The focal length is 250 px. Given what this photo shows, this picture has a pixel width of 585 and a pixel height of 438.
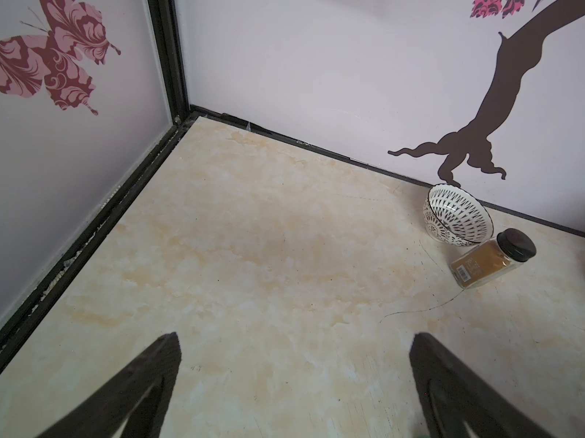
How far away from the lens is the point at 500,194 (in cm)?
55.1

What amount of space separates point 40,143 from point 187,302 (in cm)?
24.7

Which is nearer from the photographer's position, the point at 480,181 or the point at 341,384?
the point at 341,384

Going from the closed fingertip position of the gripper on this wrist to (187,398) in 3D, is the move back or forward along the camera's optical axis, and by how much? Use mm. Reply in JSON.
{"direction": "forward", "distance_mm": 165}

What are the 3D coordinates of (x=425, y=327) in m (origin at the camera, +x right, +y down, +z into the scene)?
(0.187, 0.143, 0.352)

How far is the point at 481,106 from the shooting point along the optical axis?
43.1cm

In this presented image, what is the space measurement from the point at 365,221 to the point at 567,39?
1.234ft

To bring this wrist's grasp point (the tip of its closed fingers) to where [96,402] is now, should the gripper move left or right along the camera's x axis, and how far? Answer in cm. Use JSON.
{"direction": "left", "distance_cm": 5.4}

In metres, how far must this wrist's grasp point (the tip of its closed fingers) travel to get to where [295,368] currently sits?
0.23

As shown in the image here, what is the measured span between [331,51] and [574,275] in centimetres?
59.6

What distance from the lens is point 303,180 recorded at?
1.519 ft

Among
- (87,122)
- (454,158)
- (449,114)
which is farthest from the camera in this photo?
(454,158)

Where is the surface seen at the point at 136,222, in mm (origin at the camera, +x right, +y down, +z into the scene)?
(-224, 4, 354)

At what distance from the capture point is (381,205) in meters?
0.47

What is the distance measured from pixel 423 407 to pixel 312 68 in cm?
47.0

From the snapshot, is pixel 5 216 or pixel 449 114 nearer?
pixel 5 216

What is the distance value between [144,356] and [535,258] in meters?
0.64

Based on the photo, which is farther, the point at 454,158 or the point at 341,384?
the point at 454,158

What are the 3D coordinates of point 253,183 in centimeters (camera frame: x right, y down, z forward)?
(-6.9, -6.1, 43.5)

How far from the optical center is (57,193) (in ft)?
1.06

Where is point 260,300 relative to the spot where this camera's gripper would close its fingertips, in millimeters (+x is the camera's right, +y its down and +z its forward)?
(-43, 54, 232)

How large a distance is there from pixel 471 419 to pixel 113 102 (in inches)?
19.47

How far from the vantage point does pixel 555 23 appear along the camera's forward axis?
33.4 cm

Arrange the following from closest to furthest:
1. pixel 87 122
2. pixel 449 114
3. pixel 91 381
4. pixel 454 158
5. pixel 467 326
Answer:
pixel 91 381 < pixel 87 122 < pixel 467 326 < pixel 449 114 < pixel 454 158

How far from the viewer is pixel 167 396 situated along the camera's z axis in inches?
3.51

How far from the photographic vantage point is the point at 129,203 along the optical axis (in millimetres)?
379

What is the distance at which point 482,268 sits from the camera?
36.2 cm
